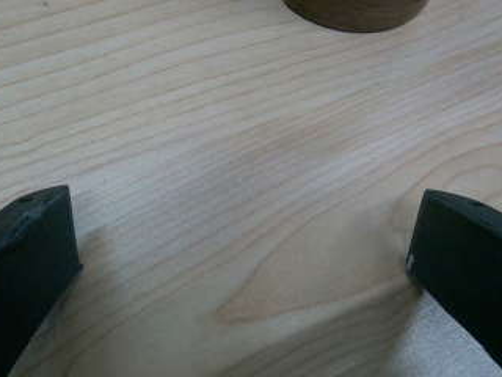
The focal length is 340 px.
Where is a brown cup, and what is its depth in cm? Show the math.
Location: (356, 16)
Edge pixels: (301, 16), (414, 16)
Span in pixels = 414 - 301 = 113 px
Physical span ≈ 4.4 cm
Distance = focal length * physical span / span in pixels = 340 * 4.4 / 113 = 13.2 cm
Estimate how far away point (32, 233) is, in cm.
6.6
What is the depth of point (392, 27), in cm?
13.3
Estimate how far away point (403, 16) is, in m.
0.130
